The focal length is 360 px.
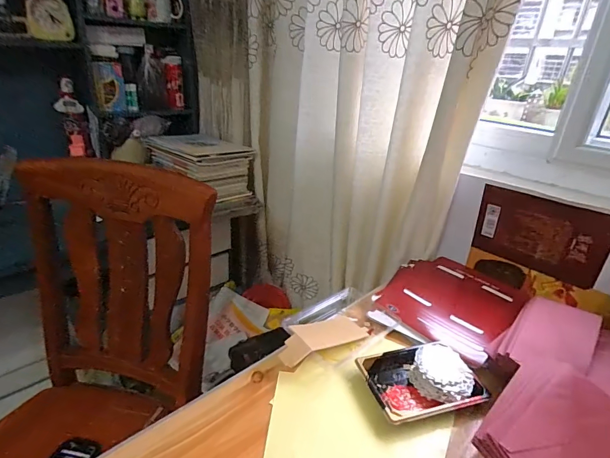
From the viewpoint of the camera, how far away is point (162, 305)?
0.81 meters

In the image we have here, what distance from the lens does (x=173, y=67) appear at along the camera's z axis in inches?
48.00

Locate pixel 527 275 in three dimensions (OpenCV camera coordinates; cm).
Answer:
(47.3, 9.9, 77.0)

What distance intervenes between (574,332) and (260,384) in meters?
0.47

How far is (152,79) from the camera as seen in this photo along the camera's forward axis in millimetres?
1197

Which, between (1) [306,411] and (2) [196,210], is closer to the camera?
(1) [306,411]

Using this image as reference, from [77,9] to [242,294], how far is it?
1007 mm

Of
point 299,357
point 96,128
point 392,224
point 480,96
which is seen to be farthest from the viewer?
point 96,128

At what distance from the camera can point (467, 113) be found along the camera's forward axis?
2.229 feet

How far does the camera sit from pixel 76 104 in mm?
1120

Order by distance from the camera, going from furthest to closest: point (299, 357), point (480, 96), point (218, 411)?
point (480, 96), point (299, 357), point (218, 411)

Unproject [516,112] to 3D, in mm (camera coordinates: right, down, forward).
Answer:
(663, -366, 1136)

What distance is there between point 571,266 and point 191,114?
3.895 feet

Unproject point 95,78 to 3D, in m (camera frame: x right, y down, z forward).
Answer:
(-0.632, -0.455, 1.093)

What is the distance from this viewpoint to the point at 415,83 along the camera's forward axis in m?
0.73

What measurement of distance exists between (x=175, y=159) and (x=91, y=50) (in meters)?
0.40

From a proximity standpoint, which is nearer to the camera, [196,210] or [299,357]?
[299,357]

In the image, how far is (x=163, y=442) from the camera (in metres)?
0.44

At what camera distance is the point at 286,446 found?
43.9 cm

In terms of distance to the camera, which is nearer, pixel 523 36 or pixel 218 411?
pixel 218 411

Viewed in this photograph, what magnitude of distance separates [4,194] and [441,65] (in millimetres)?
1257

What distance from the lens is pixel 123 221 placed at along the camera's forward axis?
29.62 inches

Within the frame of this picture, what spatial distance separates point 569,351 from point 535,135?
1.473 ft
